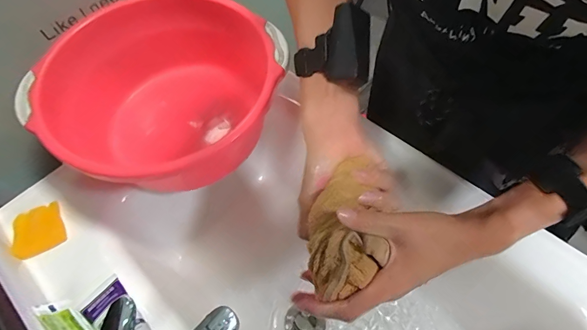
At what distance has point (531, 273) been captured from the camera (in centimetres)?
44.6

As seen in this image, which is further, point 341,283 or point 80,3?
point 80,3

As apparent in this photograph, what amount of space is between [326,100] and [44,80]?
37.0cm

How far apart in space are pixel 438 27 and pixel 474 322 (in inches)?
15.39

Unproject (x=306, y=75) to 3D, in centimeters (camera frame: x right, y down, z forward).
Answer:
(1.3, -9.0, 35.6)

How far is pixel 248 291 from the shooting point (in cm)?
56.8

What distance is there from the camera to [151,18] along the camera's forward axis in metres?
0.559

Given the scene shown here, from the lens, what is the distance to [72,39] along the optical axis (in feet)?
1.660

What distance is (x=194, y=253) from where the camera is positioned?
584 mm

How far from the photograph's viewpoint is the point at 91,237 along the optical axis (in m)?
0.507

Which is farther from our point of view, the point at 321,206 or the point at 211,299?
the point at 211,299

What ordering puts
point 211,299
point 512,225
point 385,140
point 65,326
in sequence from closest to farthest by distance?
1. point 512,225
2. point 65,326
3. point 385,140
4. point 211,299

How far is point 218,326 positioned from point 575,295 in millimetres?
415

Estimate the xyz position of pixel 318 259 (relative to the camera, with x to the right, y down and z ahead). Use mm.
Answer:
(23, 86, 319)

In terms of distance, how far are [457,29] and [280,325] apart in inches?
17.88

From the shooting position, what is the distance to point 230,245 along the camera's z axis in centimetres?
60.9

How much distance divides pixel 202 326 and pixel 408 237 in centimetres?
19.4

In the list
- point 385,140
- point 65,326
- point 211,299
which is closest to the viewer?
point 65,326

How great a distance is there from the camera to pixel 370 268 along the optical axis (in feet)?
0.991

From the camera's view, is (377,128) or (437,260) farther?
(377,128)

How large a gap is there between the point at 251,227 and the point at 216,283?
0.363ft

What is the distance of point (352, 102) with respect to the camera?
354 mm

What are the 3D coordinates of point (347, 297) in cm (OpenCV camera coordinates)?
(4.8, 11.6, 30.4)
